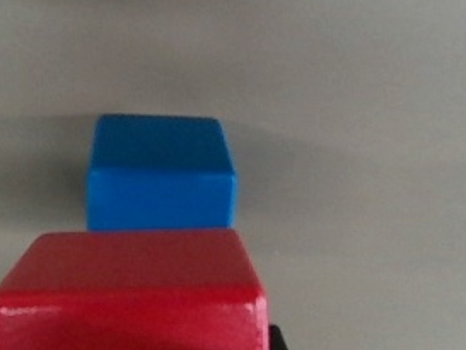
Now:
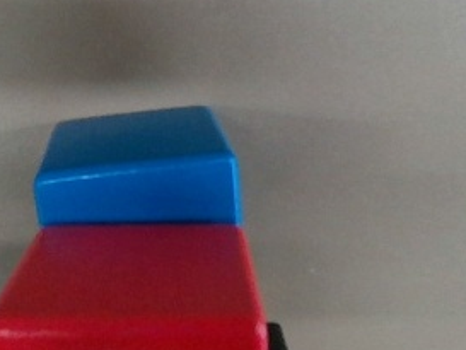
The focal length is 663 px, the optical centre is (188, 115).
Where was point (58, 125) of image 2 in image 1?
[101, 118]
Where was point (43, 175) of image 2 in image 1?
[95, 166]
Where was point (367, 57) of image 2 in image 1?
[348, 101]
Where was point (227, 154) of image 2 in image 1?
[230, 171]
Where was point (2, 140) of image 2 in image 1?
[56, 122]
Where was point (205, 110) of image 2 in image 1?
[216, 123]
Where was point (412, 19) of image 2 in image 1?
[388, 78]
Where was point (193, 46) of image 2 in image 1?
[216, 73]
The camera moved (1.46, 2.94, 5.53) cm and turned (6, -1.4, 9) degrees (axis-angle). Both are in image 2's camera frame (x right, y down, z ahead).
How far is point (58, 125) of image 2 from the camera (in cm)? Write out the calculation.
Match in image 1: (101, 118)
Lens distortion: small
Corrected for the turn = (101, 118) rotated by (-6, 1.4, -9) degrees = (124, 200)
Parallax in y = 200 − 125 = 75 px
Pixels from centre = 200 − 115 = 85 px
Depth = (focal length × move down − pixels from centre × move ahead) / parallax = (663 × 2.94 − 85 × 5.53) / 75 = (1949.22 − 470.05) / 75 = 1479.17 / 75 = 19.7 cm
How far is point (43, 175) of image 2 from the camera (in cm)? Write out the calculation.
Match in image 1: (95, 166)
Lens distortion: small
Corrected for the turn = (95, 166) rotated by (-6, 1.4, -9) degrees = (125, 249)
Parallax in x = 125 − 43 = 82 px
Pixels from centre = 125 − 188 = -63 px
Depth = (focal length × move right − pixels from centre × move ahead) / parallax = (663 × 1.46 − (-63) × 5.53) / 82 = (967.98 − (-348.39)) / 82 = 1316.37 / 82 = 16.1 cm
